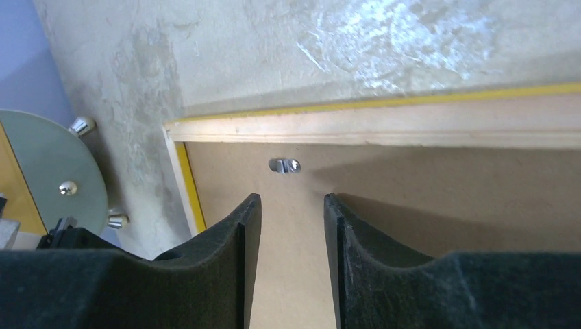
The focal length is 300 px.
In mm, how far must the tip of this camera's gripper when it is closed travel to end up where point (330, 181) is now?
23

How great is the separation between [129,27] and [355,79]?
23.9 centimetres

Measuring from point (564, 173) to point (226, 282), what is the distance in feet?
0.347

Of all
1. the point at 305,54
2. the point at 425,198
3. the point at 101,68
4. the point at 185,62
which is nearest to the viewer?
the point at 425,198

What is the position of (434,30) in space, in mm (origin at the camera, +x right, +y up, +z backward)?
(50, 50, -106)

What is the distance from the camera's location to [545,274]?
3.2cm

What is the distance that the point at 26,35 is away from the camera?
485 mm

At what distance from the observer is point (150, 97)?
0.281 m

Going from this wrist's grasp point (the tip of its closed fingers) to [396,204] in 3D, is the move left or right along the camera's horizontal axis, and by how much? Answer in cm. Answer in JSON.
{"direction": "right", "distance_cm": 4.7}

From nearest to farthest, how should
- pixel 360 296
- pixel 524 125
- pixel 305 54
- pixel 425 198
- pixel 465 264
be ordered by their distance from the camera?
pixel 465 264 < pixel 360 296 < pixel 524 125 < pixel 425 198 < pixel 305 54

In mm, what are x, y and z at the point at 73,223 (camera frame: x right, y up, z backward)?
(-185, -45, -245)

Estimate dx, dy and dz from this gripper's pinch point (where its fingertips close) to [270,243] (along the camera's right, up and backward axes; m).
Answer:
(-0.017, -0.037, -0.061)

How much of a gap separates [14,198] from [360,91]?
440mm

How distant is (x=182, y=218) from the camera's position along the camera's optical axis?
0.316 meters

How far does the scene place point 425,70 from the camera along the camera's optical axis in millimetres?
112

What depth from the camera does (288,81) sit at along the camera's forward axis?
15.9 cm

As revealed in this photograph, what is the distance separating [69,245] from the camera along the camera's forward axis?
0.714ft

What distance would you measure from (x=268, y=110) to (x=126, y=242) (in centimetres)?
47.8

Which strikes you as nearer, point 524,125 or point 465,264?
point 465,264

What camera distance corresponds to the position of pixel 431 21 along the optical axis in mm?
106

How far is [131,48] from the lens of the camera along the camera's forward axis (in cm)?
27.6

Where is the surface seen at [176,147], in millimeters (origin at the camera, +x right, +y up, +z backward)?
(-97, 18, -242)

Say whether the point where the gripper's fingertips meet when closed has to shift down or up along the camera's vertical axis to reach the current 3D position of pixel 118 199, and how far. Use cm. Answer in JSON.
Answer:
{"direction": "down", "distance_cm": 3.1}

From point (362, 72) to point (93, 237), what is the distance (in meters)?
0.239

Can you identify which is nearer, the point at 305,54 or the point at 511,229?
the point at 511,229

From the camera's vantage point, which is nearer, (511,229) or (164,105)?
(511,229)

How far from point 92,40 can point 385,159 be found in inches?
14.71
